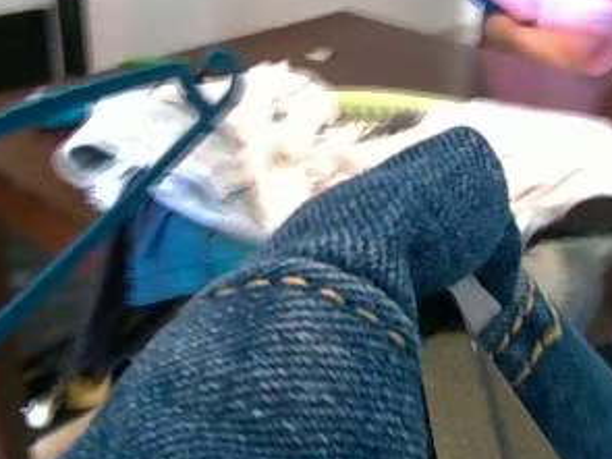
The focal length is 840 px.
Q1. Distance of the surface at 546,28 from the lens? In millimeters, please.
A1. 1184mm

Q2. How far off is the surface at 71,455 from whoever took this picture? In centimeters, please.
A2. 7cm

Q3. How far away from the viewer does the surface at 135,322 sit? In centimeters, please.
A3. 54cm

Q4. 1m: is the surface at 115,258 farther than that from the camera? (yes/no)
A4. no

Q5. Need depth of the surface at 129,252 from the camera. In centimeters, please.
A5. 51cm

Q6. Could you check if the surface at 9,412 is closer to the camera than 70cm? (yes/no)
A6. no

